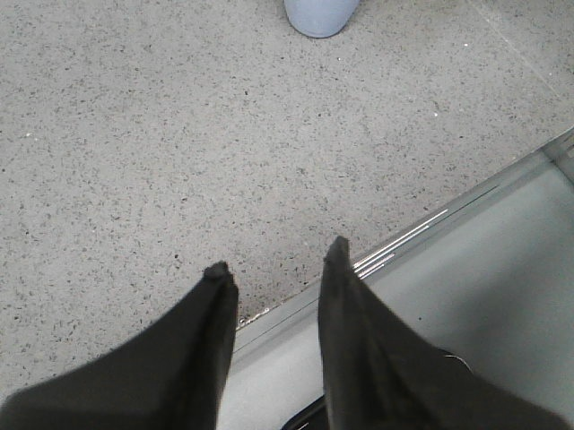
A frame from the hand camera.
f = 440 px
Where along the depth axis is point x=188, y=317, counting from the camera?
Around 8.8 centimetres
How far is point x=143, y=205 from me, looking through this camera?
Around 31.3 centimetres
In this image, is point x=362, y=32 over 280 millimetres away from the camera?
Yep
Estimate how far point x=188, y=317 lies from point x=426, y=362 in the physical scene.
Around 4.5 centimetres
